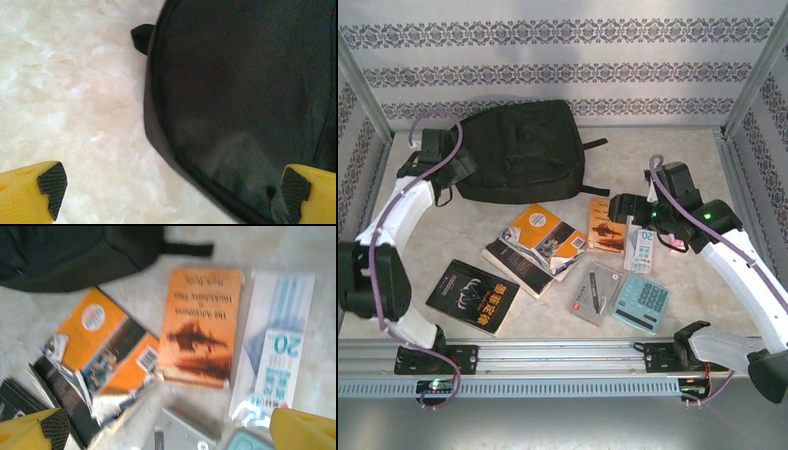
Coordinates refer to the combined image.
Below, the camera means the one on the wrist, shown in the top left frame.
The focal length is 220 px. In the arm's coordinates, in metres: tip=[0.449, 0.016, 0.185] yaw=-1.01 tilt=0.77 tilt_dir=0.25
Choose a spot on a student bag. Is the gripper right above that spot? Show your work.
Student bag: pixel (247, 70)
Going straight down, the gripper lands at: (132, 162)
Error right in the picture ≈ 0.078 m
Error up in the picture ≈ 0.075 m
Picture right, in the arm's axes = (cos(yaw), sin(yaw)) = (cos(-1.01), sin(-1.01)) = (0.532, -0.847)
Picture up, in the arm's axes = (-sin(yaw), cos(yaw)) = (0.847, 0.532)
Move = error right × picture right + error up × picture up = 0.078 × (0.532, -0.847) + 0.075 × (0.847, 0.532) = (0.105, -0.026) m
New position = tip + move = (0.449, 0.016) + (0.105, -0.026) = (0.554, -0.010) m
Distance to move = √(0.105² + (-0.026)²) = 0.108 m
Lined up (within 0.02 m)? 0.108 ≥ 0.02, so no
